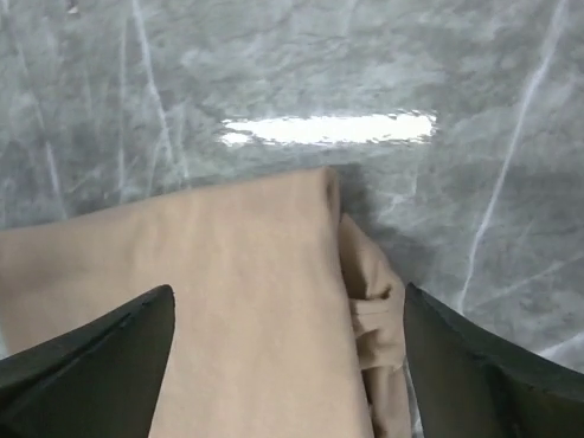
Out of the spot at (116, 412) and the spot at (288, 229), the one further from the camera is the spot at (288, 229).
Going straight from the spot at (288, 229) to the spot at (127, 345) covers 9.9 centimeters.
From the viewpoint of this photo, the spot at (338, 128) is 20.5 centimeters away.
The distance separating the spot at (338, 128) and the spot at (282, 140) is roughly 2.8 centimeters.
